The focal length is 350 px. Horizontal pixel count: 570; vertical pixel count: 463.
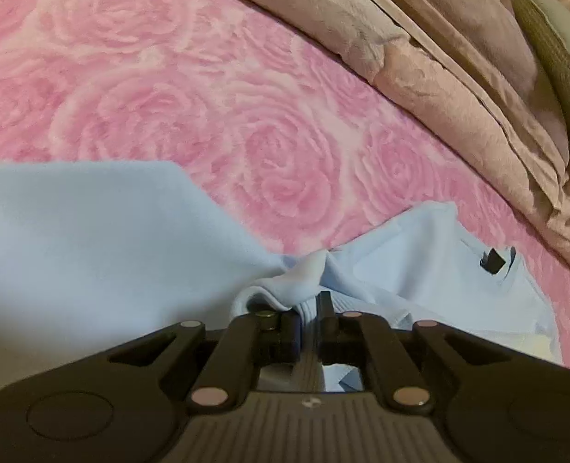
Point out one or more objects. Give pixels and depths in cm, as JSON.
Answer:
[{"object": "light blue sweatshirt", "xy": [68, 237], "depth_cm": 15.2}, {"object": "pink rose-patterned bedspread", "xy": [142, 81], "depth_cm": 21.7}, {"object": "small black tag", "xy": [493, 262], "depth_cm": 37.1}, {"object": "rumpled beige-pink quilt", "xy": [410, 39], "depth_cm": 33.8}]

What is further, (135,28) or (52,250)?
(135,28)

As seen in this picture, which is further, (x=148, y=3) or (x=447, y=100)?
(x=447, y=100)

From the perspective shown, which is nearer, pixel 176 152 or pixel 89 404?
pixel 89 404

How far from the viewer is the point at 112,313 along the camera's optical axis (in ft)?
0.50

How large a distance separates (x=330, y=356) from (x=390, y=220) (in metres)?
0.22

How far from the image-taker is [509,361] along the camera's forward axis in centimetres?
6.5

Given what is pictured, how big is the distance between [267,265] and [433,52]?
32.7 cm

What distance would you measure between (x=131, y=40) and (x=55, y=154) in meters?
0.12

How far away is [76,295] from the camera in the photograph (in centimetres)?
14.5

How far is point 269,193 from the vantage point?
9.47 inches

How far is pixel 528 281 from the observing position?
416 mm

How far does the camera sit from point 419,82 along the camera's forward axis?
1.164 ft

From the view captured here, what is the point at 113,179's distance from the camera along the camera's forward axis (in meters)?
0.17

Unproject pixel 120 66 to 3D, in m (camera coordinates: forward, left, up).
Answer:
(0.211, 0.121, 0.117)

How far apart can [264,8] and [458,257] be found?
0.34 metres

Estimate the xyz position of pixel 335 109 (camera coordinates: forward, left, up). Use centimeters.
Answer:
(32.0, -4.8, 11.8)

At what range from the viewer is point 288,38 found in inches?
12.85
